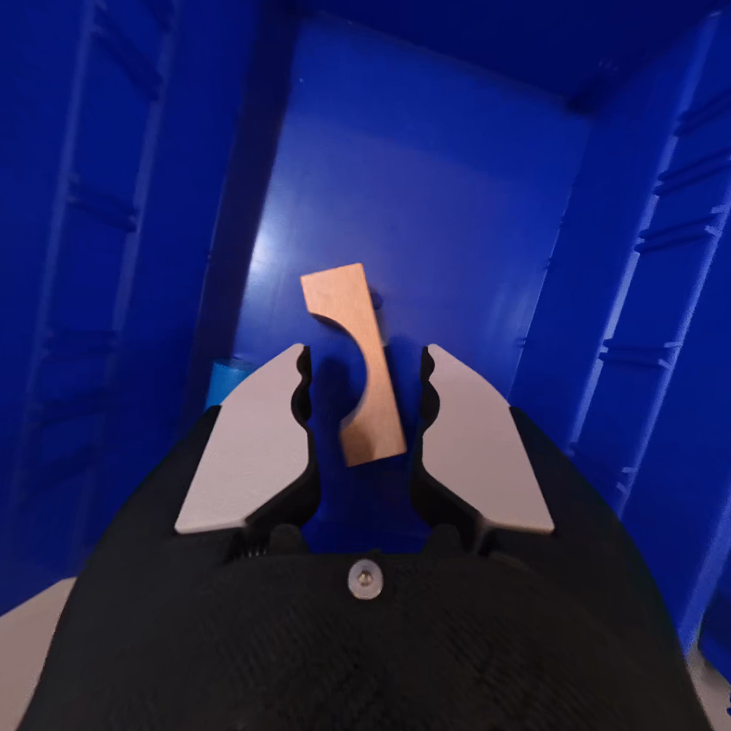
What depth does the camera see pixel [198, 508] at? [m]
0.064 m.

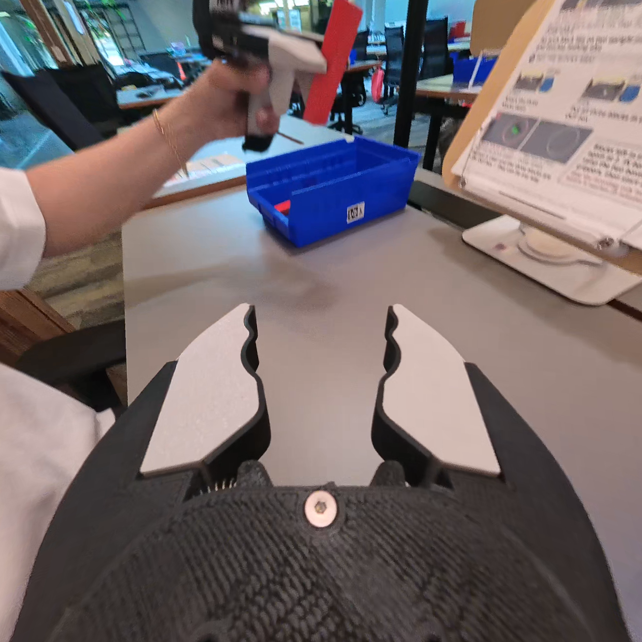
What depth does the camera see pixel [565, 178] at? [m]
0.309 m.

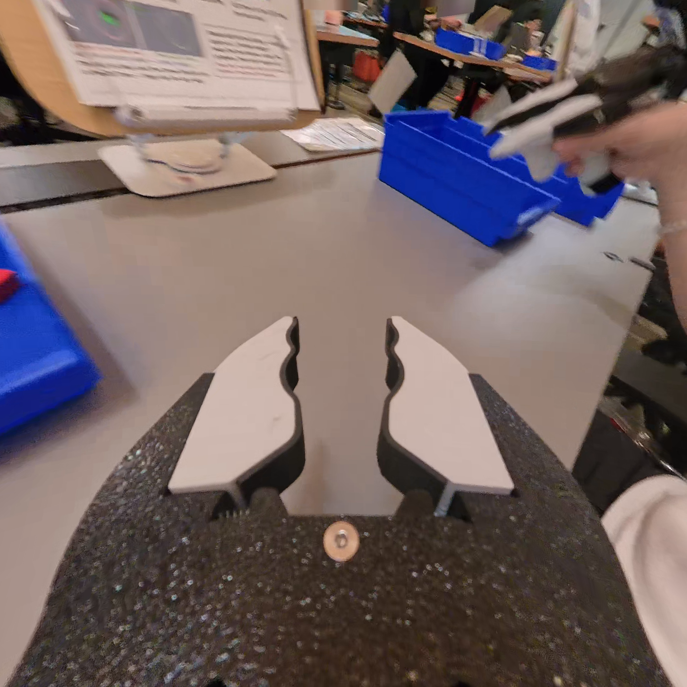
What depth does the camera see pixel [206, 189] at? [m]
0.434 m.

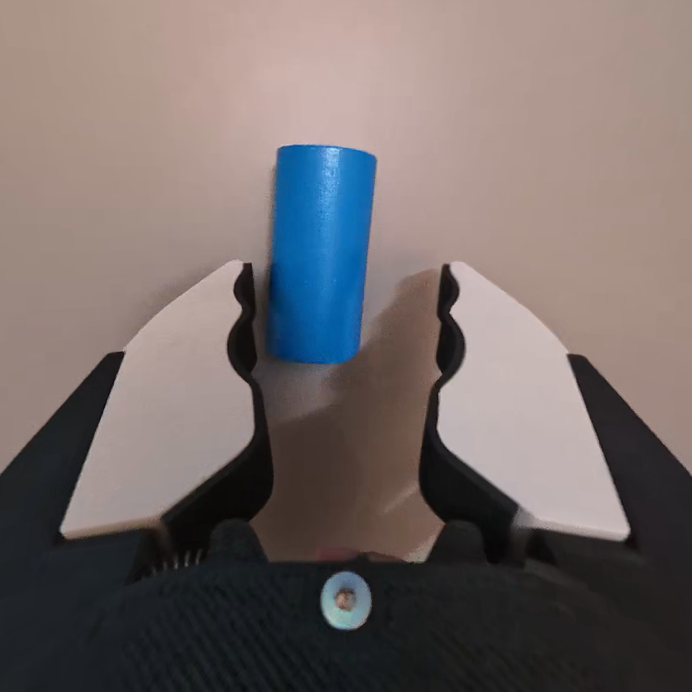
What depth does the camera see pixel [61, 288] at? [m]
0.139 m.

